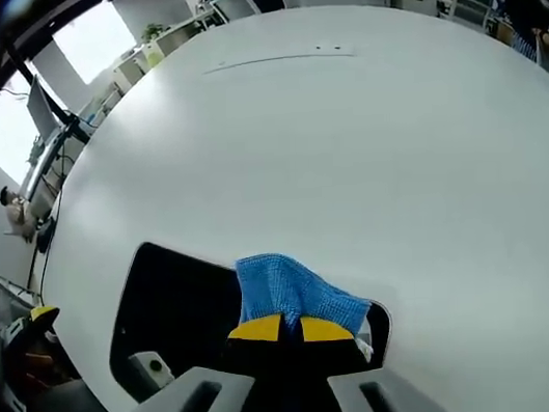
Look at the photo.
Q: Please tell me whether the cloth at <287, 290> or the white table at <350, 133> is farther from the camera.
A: the white table
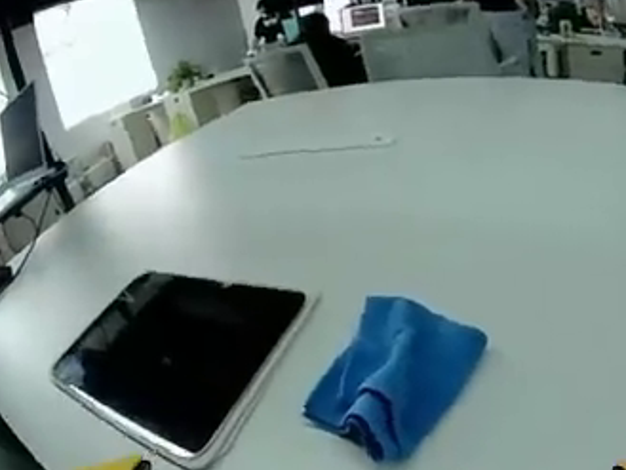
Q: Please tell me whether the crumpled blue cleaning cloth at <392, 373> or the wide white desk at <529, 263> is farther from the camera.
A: the wide white desk
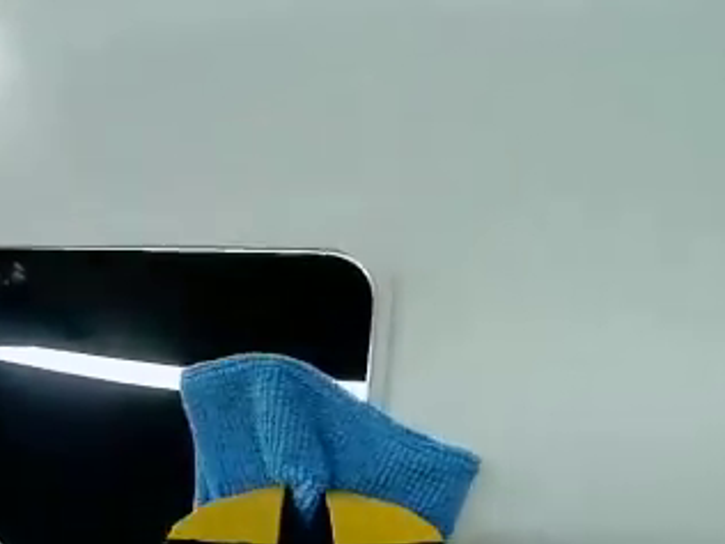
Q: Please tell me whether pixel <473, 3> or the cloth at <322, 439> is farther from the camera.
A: pixel <473, 3>
